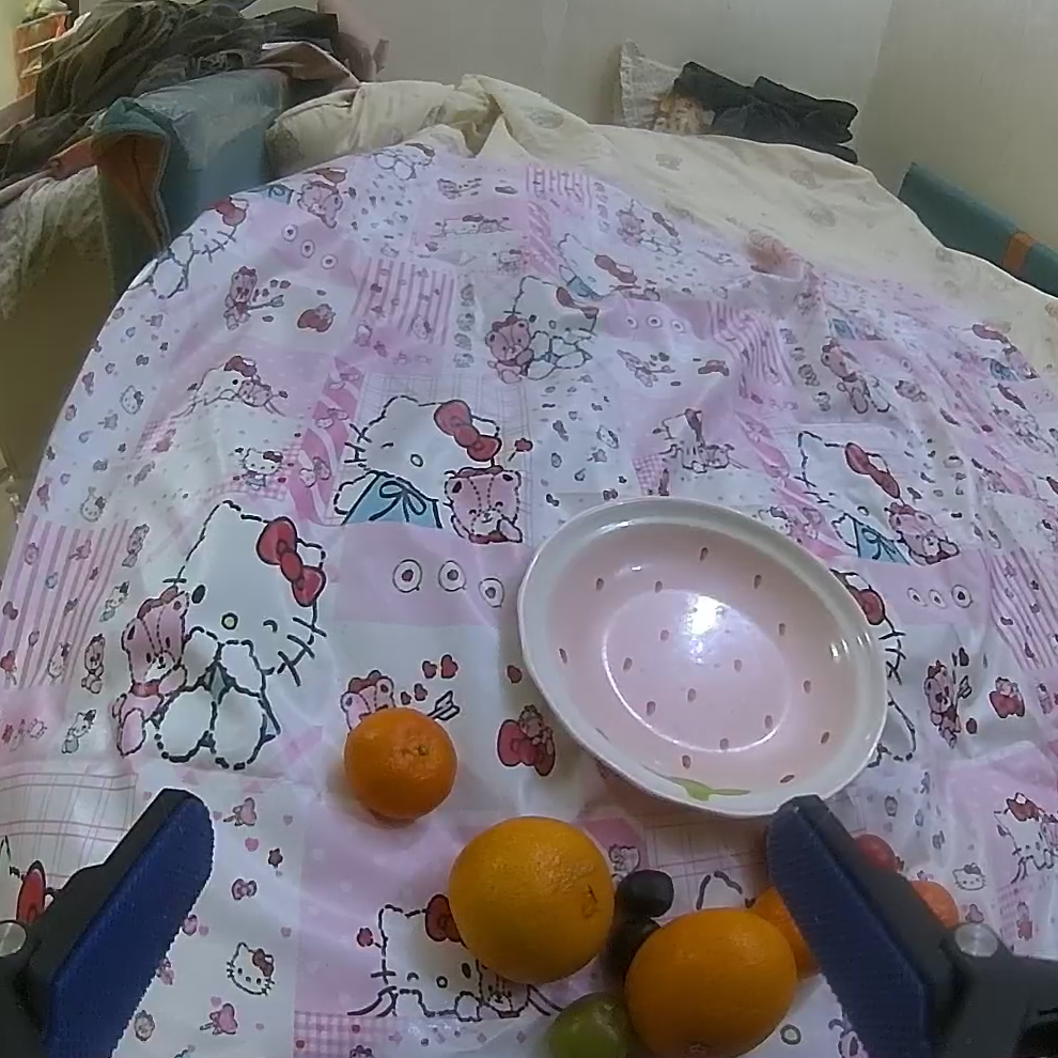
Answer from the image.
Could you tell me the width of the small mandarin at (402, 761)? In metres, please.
around 0.045 m
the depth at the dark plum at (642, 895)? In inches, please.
around 9.4 in
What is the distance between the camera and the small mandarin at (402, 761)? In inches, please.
around 9.6 in
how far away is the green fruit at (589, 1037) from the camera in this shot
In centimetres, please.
around 19.3 cm
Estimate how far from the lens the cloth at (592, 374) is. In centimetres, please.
around 46.1 cm
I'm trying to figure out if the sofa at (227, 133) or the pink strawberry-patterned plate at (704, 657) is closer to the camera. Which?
the pink strawberry-patterned plate
